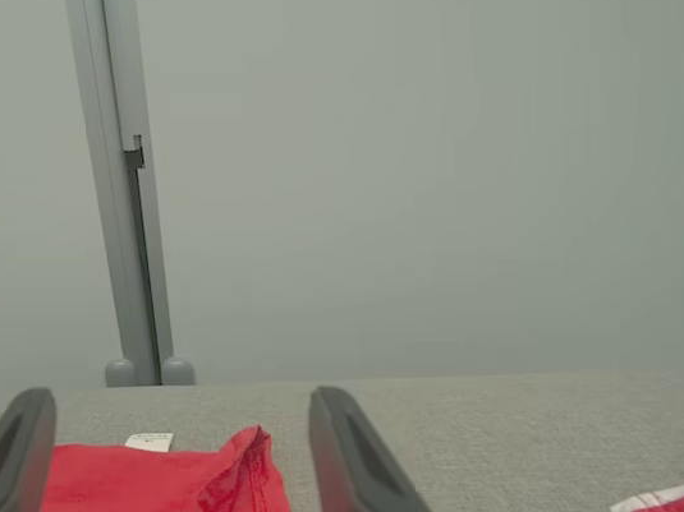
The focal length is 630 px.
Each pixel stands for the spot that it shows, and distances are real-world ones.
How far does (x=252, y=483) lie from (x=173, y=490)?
0.128 ft

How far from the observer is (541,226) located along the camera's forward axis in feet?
2.437

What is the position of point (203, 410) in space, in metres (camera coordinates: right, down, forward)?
(-0.087, 0.098, 0.391)

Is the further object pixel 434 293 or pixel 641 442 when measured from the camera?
pixel 434 293

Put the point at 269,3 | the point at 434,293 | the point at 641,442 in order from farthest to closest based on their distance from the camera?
the point at 434,293 → the point at 269,3 → the point at 641,442

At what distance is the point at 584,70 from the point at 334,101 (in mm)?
234

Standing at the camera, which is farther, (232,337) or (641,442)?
(232,337)

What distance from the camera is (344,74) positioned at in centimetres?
68.1

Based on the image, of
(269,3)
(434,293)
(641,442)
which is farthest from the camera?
(434,293)

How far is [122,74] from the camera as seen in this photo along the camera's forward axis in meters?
0.655

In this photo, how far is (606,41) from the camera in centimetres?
70.0

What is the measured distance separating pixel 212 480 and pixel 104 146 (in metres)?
0.491

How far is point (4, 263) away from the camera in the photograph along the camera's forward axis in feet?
2.248

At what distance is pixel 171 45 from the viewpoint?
2.143 feet

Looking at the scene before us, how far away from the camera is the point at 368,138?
0.700m

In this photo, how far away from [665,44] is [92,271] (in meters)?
0.611

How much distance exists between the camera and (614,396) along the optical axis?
16.98 inches

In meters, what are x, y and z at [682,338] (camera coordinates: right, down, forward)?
(0.357, 0.095, 0.792)

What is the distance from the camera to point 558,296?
766 millimetres

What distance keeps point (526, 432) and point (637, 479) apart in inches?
2.33

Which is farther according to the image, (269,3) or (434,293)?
(434,293)

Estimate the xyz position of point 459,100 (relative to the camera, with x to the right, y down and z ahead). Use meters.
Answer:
(0.106, -0.150, 0.699)

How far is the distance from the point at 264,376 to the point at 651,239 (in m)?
0.428
